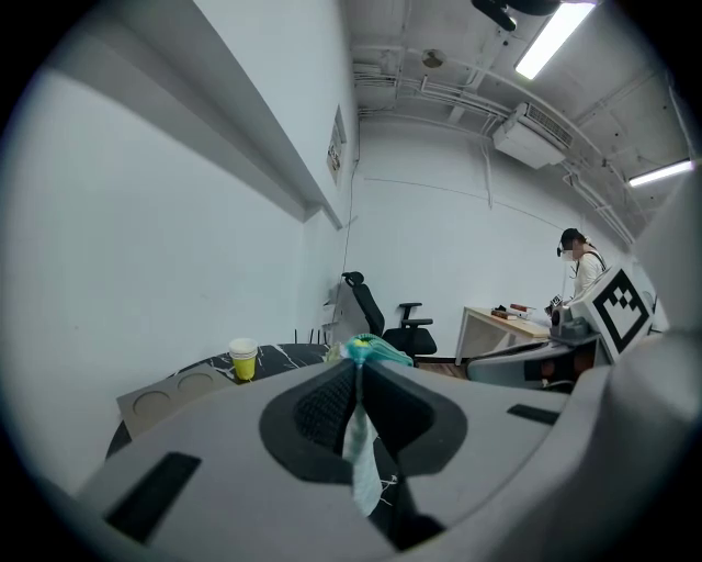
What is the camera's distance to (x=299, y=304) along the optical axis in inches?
44.07

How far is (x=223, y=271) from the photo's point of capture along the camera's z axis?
46.9cm

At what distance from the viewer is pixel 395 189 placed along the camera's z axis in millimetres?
1744

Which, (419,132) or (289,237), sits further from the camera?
(419,132)

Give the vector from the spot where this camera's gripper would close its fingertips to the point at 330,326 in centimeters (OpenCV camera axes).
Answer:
(-25.3, 43.8, 151.8)

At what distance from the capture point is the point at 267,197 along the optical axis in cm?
64.9

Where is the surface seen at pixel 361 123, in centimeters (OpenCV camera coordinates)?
(8.5, -205.3, 172.5)

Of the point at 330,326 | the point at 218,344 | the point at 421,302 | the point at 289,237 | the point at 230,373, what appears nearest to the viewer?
the point at 230,373

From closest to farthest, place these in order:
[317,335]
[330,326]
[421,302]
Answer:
[317,335] < [330,326] < [421,302]

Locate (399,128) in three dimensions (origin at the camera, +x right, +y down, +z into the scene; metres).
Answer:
(0.585, -1.951, 1.694)

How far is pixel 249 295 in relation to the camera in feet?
2.051

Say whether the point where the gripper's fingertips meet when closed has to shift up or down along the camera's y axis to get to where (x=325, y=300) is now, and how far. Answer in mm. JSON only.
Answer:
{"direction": "down", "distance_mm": 158}

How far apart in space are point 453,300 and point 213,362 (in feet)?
6.833

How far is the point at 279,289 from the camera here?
87.4 cm

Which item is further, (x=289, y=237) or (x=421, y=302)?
(x=421, y=302)

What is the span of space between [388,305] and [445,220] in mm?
1184

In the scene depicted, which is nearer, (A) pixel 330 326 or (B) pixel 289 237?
(B) pixel 289 237

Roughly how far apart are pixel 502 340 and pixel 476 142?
108.53 inches

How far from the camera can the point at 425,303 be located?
1.774 metres

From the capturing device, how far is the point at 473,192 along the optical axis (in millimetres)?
1667

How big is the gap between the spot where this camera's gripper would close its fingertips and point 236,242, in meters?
0.621

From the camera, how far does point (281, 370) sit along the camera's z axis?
438 mm

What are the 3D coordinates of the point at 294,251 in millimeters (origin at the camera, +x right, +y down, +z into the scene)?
(-386, -168, 1018)

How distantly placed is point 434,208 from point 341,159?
3.748ft

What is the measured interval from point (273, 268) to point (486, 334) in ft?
7.881

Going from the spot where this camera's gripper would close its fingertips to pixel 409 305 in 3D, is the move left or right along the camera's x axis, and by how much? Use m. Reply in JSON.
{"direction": "right", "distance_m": 0.582}

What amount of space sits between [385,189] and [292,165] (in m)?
1.386
